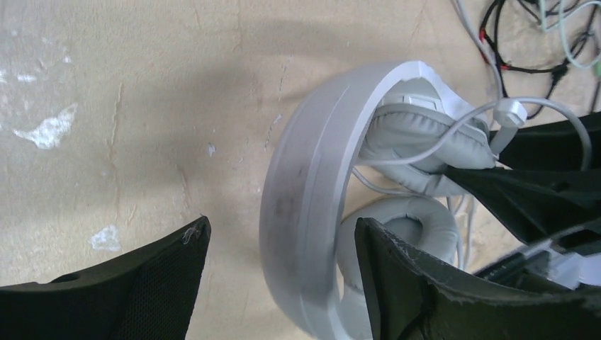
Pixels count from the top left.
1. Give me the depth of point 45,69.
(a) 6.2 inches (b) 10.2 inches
a
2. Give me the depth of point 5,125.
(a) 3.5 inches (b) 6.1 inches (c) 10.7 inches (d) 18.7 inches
b
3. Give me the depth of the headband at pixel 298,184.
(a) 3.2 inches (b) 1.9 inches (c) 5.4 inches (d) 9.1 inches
c
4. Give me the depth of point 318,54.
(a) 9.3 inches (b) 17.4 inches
a
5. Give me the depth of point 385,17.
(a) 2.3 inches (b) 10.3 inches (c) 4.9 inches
b
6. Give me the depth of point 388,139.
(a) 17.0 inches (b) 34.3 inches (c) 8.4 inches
c
